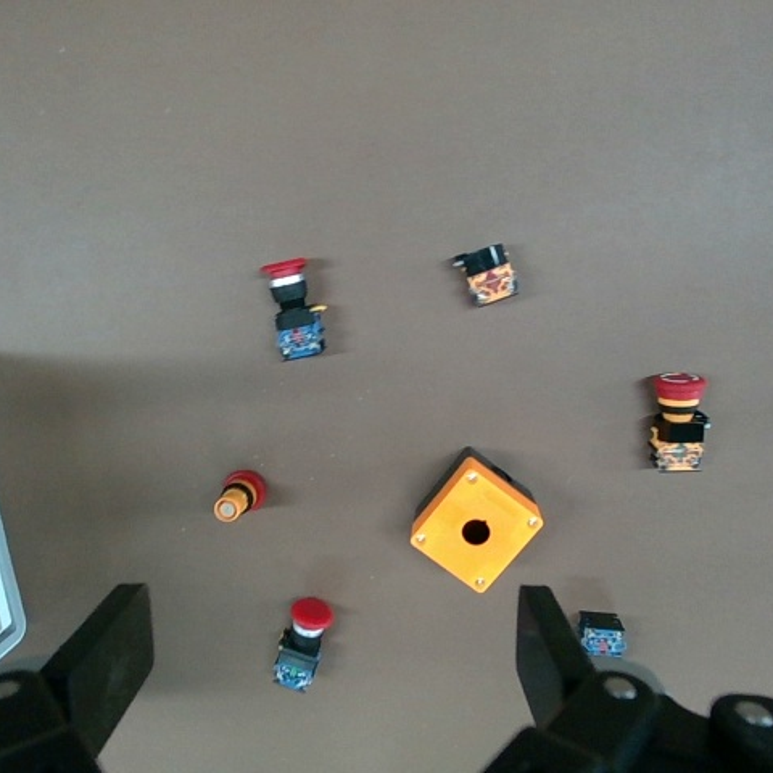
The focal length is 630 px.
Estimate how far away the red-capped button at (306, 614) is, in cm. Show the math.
Physical size: about 3.6 cm
Opposite edges: (292, 614), (332, 614)
Apparent size = 332 - 292 = 40 px
Depth = focal length * physical size / apparent size = 630 * 3.6 / 40 = 56.7 cm
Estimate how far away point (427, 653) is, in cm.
57.5
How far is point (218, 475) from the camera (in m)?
0.561
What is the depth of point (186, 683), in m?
0.609
